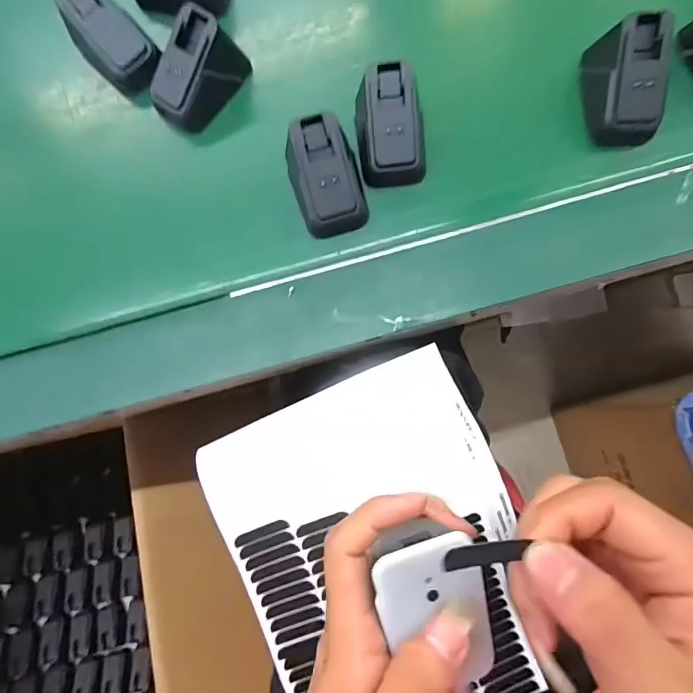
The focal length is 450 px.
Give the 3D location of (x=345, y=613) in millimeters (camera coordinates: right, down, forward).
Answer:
(0, 109, 183)

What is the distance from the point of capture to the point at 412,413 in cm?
29.2

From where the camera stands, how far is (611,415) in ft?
2.567

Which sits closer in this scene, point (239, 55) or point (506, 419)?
point (239, 55)

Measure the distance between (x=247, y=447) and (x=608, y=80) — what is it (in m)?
0.325

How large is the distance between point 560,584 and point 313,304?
0.640 feet

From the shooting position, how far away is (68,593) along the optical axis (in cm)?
72.2

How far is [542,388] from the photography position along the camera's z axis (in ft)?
3.169

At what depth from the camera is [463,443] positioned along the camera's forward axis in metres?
0.289

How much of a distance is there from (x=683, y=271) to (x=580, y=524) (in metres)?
1.034

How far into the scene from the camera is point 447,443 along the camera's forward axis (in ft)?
0.952

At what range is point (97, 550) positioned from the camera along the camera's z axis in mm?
715

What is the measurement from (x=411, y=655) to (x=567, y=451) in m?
0.858

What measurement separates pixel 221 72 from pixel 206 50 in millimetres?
17

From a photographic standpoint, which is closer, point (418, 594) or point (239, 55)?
point (418, 594)

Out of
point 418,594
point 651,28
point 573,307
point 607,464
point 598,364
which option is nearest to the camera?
point 418,594

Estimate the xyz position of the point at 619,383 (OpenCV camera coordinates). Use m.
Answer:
(0.654, 0.090, 1.071)

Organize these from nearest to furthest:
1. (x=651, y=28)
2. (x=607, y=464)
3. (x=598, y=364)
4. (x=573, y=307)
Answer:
(x=651, y=28) → (x=607, y=464) → (x=573, y=307) → (x=598, y=364)

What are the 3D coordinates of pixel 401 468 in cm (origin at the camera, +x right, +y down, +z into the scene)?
(3.6, 8.0, 29.3)

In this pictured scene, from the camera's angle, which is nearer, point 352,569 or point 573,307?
point 352,569

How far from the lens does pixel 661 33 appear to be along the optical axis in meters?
0.268

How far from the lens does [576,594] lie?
0.505ft

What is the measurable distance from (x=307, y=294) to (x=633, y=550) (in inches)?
8.24
